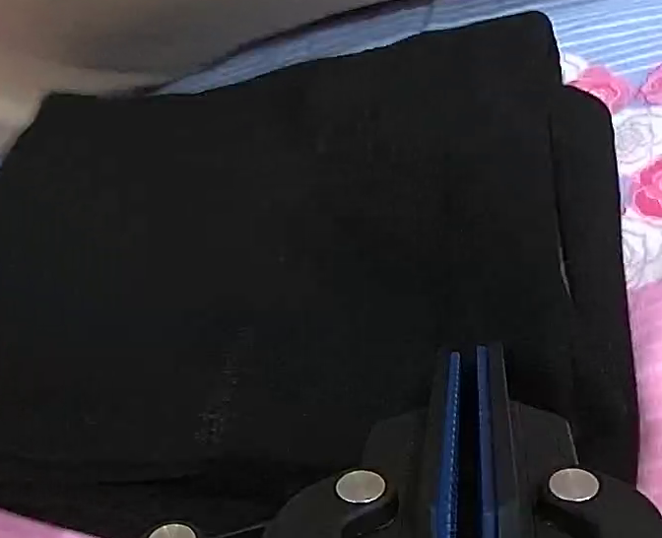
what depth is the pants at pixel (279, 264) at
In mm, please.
~163 millimeters

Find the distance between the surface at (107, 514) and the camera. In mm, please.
~169 millimeters

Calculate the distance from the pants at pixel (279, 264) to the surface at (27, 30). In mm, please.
~295 millimeters

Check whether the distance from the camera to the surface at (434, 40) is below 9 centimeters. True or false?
false

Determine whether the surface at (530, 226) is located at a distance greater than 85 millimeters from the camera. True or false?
true

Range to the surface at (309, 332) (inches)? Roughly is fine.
~6 inches

